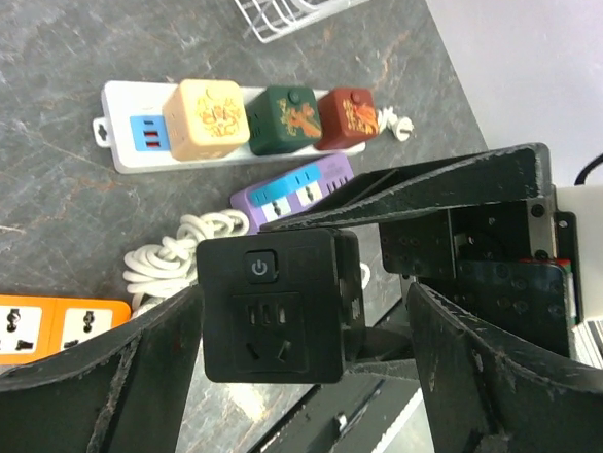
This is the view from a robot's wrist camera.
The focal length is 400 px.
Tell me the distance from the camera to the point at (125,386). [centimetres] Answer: 8.5cm
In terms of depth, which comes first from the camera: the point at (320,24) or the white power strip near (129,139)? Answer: the white power strip near (129,139)
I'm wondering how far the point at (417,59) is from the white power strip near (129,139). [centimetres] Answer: 50.1cm
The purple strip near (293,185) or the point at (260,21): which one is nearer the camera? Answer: the purple strip near (293,185)
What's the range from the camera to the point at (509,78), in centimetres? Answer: 71.3cm
